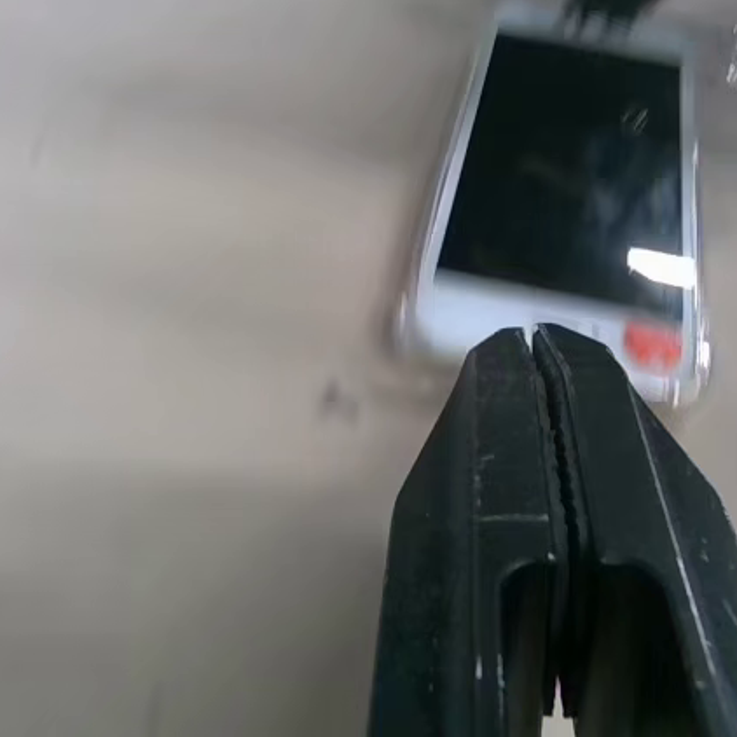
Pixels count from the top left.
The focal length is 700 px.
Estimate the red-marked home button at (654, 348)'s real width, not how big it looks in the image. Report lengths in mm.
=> 11
